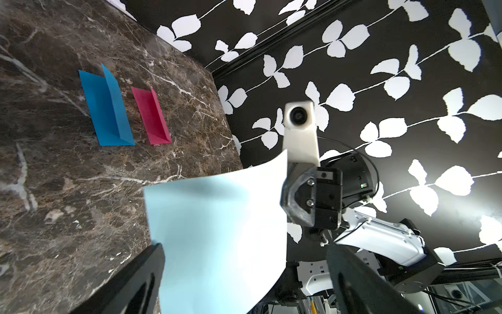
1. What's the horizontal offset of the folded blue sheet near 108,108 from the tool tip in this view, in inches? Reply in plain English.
The horizontal offset in the image from the tool tip to the folded blue sheet near 108,108 is 9.2 in left.
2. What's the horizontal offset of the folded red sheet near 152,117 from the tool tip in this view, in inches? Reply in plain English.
The horizontal offset in the image from the tool tip to the folded red sheet near 152,117 is 8.1 in left.
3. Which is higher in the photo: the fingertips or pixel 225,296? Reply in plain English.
The fingertips are higher in the photo.
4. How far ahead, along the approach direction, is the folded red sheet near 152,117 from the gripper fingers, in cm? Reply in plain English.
The folded red sheet near 152,117 lies ahead of the gripper tips, along the gripper axis, by 31.2 cm.
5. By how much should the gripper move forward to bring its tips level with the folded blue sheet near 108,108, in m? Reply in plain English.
Depth-wise, along the approach, the folded blue sheet near 108,108 lies in front of the fingers by 0.236 m.
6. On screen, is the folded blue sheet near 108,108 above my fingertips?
Yes.
